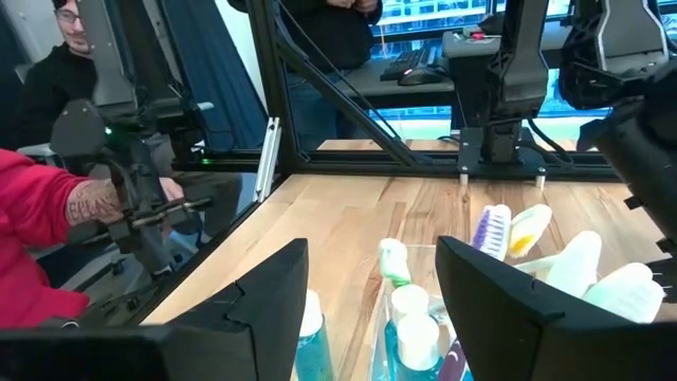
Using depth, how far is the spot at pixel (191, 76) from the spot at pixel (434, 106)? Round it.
204 cm
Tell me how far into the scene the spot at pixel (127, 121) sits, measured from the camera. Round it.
34 cm
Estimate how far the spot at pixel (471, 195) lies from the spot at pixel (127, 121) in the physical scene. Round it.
44 cm
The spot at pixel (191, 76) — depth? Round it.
236 cm
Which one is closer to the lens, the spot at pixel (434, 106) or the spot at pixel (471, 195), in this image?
the spot at pixel (471, 195)
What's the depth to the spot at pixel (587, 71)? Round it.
31 cm
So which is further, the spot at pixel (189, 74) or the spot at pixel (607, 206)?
the spot at pixel (189, 74)
